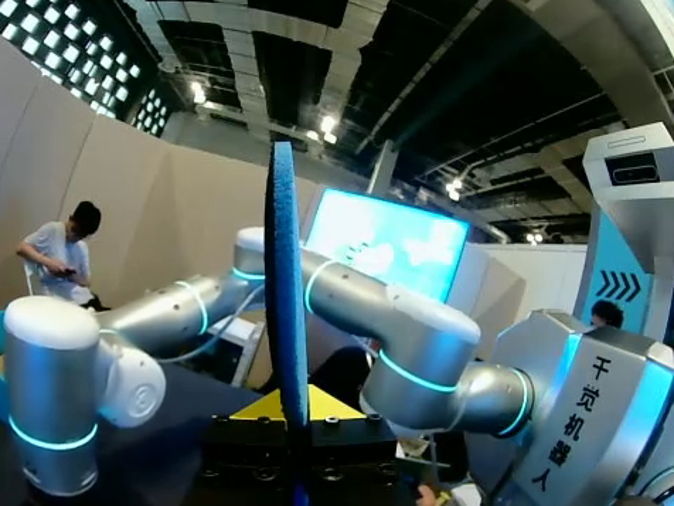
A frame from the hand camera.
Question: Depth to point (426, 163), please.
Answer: It's about 647.7 cm away.

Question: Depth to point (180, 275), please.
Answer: It's about 225.1 cm away.

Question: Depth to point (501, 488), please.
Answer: It's about 33.9 cm away.

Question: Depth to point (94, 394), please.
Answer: It's about 17.8 cm away.

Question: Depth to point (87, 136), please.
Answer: It's about 165.3 cm away.

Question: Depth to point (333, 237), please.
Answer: It's about 208.0 cm away.

